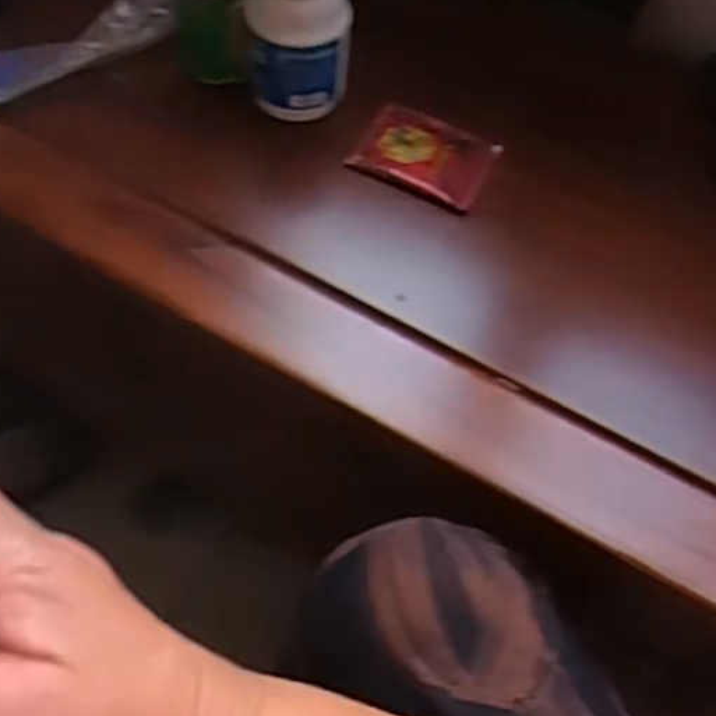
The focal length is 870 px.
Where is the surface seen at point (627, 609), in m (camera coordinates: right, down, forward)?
(0.198, 0.185, 0.639)

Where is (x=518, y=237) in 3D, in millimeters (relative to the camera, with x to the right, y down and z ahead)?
(146, -109, 789)

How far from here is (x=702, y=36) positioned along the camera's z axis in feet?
2.162

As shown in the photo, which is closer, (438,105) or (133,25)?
(133,25)

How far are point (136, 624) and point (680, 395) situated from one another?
0.576 m

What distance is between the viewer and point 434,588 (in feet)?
1.307

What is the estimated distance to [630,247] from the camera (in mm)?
746

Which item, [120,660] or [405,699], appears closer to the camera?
[120,660]

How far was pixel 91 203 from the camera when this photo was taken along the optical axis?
0.572 metres

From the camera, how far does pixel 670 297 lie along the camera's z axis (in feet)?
2.362

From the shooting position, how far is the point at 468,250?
81.6 centimetres

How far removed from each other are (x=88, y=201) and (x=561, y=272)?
1.388ft

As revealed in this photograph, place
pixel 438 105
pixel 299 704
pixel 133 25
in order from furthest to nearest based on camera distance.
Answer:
pixel 438 105 → pixel 133 25 → pixel 299 704

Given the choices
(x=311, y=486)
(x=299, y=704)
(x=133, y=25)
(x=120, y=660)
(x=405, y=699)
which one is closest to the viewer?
(x=120, y=660)

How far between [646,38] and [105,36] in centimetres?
41.0

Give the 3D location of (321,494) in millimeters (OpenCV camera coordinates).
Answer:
(-35, 134, 851)

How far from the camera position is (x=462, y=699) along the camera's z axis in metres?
0.377

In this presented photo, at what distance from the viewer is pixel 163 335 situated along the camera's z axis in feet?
2.877

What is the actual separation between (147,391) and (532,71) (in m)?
0.478

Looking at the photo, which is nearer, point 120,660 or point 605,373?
point 120,660

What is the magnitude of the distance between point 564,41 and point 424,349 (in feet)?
1.045

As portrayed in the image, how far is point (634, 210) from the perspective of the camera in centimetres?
73.5

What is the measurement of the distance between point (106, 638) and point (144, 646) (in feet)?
0.039
